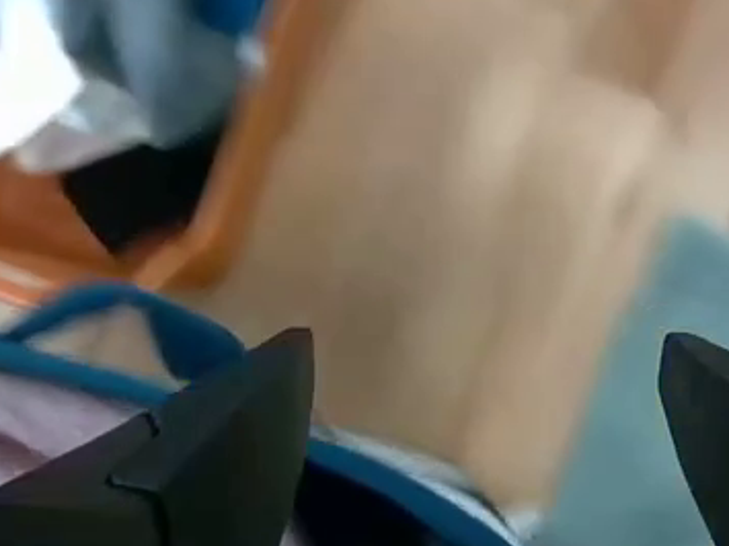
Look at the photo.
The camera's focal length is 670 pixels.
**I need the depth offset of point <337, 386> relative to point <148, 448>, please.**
around 20.8 cm

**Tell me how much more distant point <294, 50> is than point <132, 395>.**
around 10.5 cm

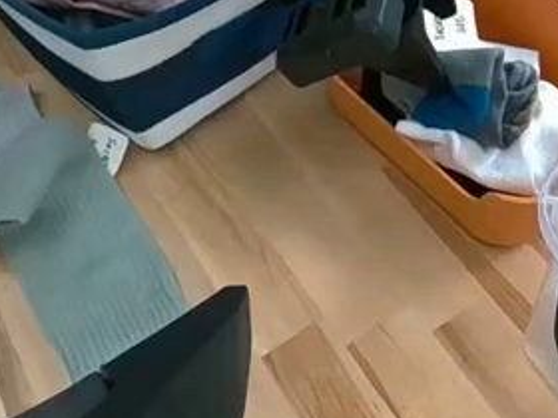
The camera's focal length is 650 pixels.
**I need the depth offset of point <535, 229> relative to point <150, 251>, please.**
around -5.6 cm

